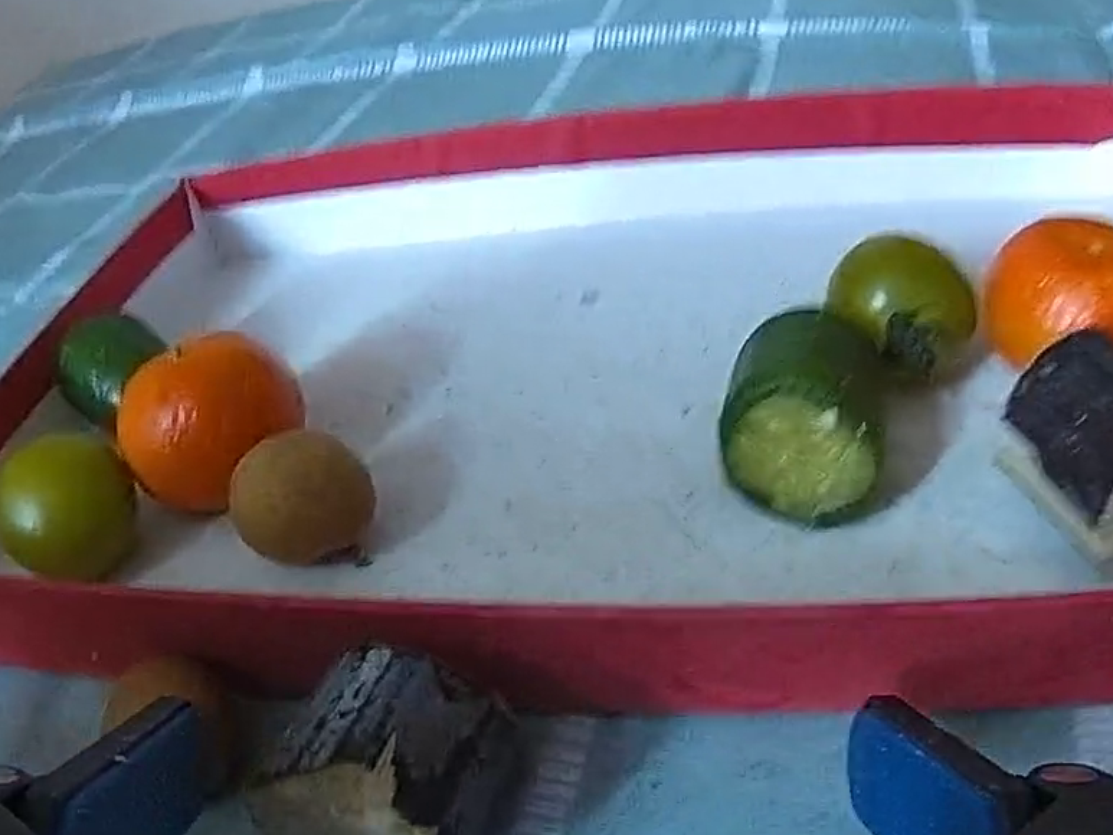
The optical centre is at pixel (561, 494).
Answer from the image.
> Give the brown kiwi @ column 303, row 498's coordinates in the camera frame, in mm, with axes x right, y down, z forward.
(-45, 9, 213)
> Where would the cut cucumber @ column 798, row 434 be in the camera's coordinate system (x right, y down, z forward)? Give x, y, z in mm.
(50, -4, 198)
